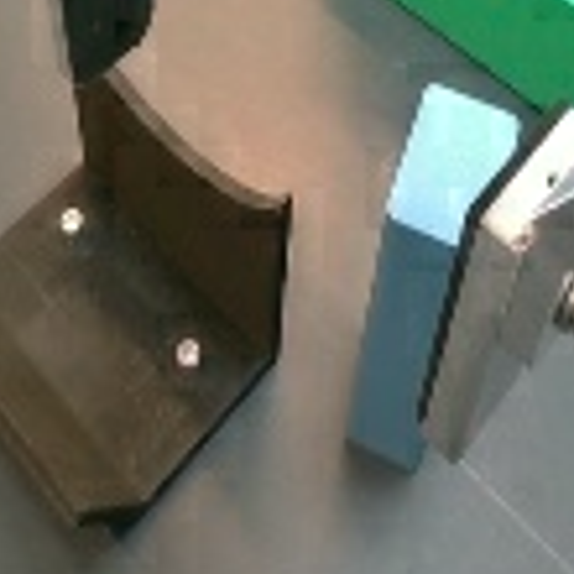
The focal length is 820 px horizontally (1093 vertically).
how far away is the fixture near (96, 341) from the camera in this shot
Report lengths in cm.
33.2 cm.
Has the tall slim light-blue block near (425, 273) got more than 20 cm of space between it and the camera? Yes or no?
Yes.
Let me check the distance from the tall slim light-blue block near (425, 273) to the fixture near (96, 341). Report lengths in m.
0.143 m.
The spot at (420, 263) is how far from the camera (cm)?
25.7 cm.
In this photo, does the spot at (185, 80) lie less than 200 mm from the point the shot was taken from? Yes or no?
No.
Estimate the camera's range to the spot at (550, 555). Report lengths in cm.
31.1 cm.
